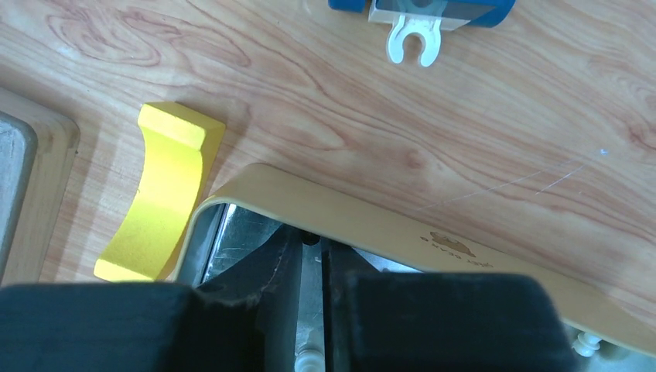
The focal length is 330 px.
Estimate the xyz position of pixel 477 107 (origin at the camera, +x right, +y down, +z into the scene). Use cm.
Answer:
(6.5, -3.2, 14.0)

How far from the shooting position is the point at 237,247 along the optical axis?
0.134 metres

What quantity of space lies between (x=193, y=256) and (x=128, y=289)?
0.086 m

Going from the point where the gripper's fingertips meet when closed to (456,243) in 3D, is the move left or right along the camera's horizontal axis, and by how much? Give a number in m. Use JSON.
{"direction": "right", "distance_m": 0.062}

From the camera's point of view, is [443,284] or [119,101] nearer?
[443,284]

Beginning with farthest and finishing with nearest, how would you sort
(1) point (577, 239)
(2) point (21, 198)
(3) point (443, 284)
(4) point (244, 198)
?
1. (1) point (577, 239)
2. (2) point (21, 198)
3. (4) point (244, 198)
4. (3) point (443, 284)

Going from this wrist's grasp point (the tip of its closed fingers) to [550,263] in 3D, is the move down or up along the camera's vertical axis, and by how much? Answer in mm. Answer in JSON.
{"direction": "down", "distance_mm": 20}

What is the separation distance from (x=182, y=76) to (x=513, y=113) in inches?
5.54

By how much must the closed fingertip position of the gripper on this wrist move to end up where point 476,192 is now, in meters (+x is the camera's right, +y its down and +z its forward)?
(0.074, -0.014, 0.000)

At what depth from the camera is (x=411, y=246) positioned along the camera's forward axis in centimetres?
11.7

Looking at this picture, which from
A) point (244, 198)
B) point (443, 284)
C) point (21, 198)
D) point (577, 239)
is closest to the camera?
point (443, 284)

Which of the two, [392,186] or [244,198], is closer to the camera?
[244,198]

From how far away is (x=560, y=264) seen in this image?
0.517ft

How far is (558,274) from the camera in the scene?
6.20 inches

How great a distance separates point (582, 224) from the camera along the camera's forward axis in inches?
6.00

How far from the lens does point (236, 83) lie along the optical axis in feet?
0.455

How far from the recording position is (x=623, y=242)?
0.507ft

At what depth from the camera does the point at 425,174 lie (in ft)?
0.484

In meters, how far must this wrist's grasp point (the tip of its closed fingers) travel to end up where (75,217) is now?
0.112

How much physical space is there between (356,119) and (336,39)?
0.033m

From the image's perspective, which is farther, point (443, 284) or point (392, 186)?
point (392, 186)

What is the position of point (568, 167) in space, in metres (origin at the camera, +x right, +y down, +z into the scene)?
(0.108, -0.007, 0.146)

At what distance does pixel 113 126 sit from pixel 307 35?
0.093 meters

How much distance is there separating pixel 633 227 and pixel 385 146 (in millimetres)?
123

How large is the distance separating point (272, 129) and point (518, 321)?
0.124m

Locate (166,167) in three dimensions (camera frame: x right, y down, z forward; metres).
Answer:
(-0.065, -0.007, 0.136)

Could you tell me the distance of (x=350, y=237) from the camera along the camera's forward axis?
10.5 centimetres
